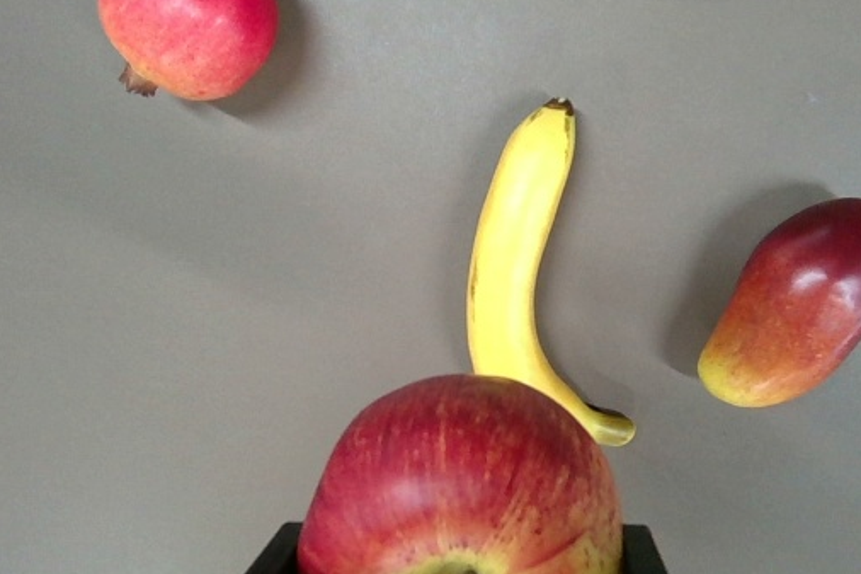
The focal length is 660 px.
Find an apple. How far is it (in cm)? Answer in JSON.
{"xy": [460, 549], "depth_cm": 12.9}
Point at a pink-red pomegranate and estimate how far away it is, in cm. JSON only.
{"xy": [188, 4], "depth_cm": 28.6}
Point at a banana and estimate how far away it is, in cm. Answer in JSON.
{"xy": [536, 160], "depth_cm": 32.3}
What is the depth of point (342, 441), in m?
0.15
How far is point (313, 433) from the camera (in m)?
0.41
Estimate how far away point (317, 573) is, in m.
0.14
